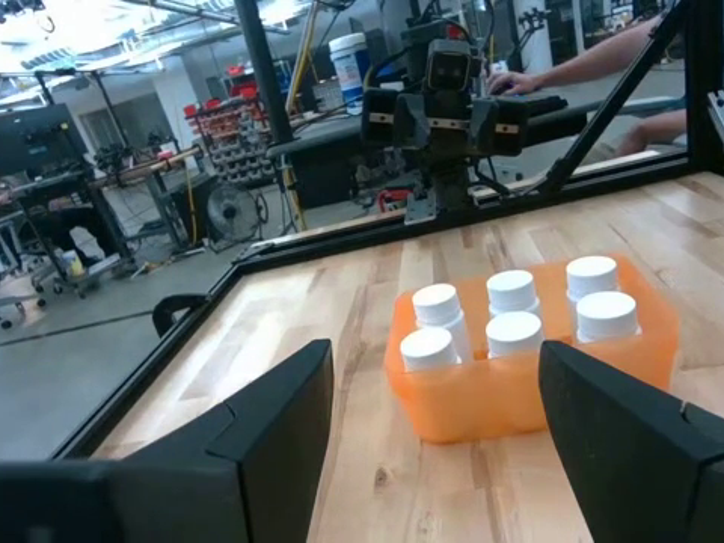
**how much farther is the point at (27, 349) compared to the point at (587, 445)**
293.5 centimeters farther.

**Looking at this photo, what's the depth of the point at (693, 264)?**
43.5 centimeters or so.

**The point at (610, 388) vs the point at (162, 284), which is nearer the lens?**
The point at (610, 388).

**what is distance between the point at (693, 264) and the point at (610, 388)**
Best guess: 45.0 centimeters.

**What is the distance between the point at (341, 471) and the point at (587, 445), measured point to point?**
Roughly 28.7 centimeters.

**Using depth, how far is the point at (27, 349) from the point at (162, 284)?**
The distance is about 83.4 centimeters.

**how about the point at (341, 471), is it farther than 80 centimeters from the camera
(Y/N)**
N

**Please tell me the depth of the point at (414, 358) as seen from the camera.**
Close to 31.4 centimeters.

